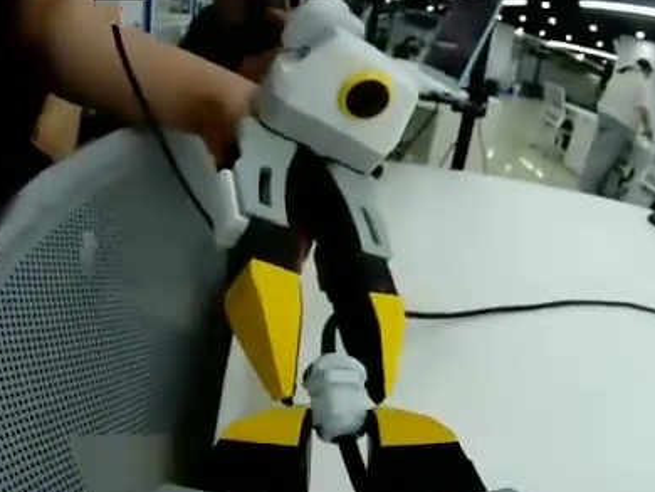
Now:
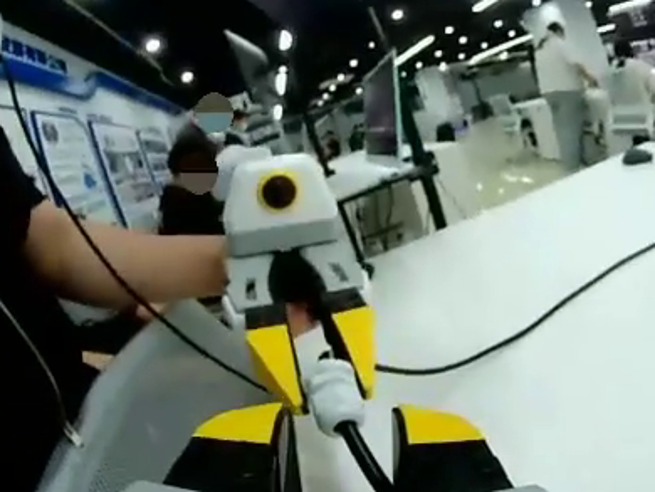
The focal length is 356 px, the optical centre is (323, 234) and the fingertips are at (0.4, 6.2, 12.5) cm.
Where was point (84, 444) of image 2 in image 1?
out of view
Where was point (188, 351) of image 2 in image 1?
[168, 173]
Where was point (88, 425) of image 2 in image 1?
[10, 226]
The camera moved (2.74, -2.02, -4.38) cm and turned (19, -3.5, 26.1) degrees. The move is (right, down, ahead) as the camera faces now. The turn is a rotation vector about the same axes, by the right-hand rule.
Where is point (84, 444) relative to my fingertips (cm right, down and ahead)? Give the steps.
In image 1: out of view, so can't triangulate
Estimated depth ≈ 17.0 cm
Right of the camera ≈ -16.2 cm
Down from the camera ≈ 14.3 cm
From the fingertips = (right, down, depth) − fingertips = (-16.2, 14.3, 17.0) − (0.4, 6.2, 12.5) = (-16.6, 8.1, 4.5) cm
If I closed now, would that point be between the fingertips? no
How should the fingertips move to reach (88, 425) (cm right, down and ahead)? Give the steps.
In image 1: (10, 226)
Lens distortion: too large to triangulate
Estimated depth ≈ 18.5 cm
Right of the camera ≈ -16.7 cm
Down from the camera ≈ 13.6 cm
From the fingertips = (right, down, depth) − fingertips = (-16.7, 13.6, 18.5) − (0.4, 6.2, 12.5) = (-17.1, 7.4, 6.0) cm
If I closed now, would that point be between the fingertips? no
